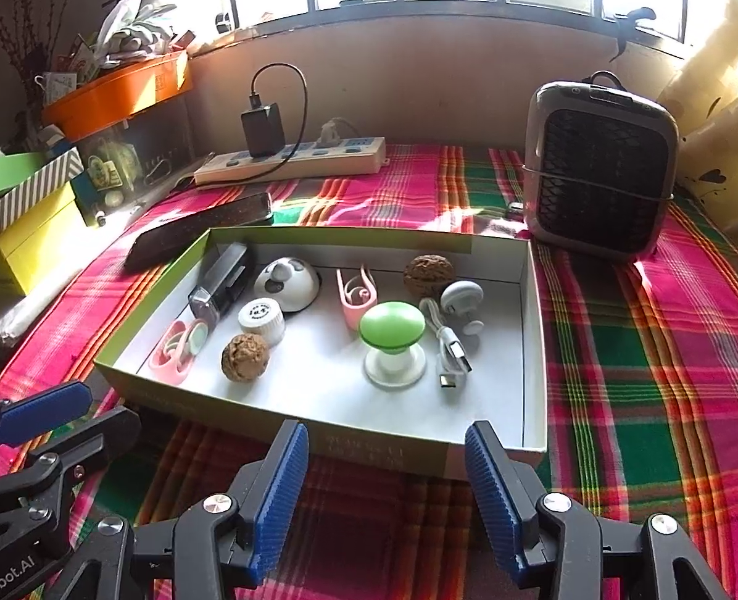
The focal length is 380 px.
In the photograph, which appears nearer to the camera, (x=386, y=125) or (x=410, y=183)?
(x=410, y=183)

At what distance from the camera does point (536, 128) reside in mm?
235

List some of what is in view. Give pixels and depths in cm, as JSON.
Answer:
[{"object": "plaid cloth", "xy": [664, 414], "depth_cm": 15.3}]

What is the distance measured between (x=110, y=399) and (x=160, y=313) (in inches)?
2.70

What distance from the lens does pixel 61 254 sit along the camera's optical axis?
0.397m

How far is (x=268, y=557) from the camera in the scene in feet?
0.218

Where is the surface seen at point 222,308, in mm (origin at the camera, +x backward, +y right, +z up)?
(-241, -98, -5)

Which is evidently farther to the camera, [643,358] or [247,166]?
[247,166]

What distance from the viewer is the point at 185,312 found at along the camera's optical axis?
0.845ft

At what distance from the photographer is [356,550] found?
0.130 m

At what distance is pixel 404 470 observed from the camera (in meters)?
0.150

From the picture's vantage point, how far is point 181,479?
160mm

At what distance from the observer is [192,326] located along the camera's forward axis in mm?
220

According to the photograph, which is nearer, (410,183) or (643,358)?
(643,358)

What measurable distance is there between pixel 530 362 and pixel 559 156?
15.3 centimetres

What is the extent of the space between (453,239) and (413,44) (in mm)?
385

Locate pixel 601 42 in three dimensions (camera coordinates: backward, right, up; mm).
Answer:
(-351, 302, 357)

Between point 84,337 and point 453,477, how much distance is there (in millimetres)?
305
